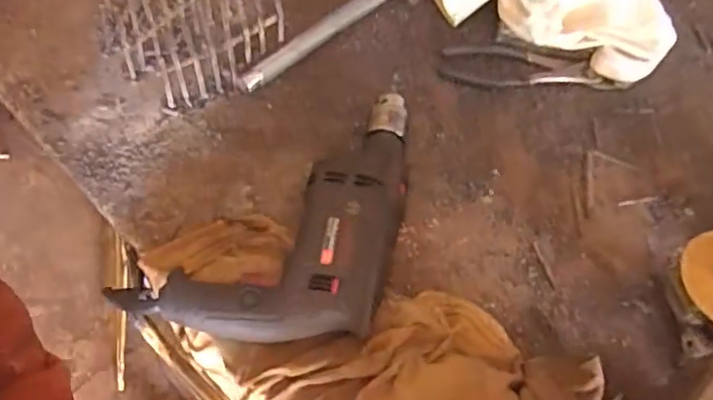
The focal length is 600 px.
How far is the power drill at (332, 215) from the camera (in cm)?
52.3
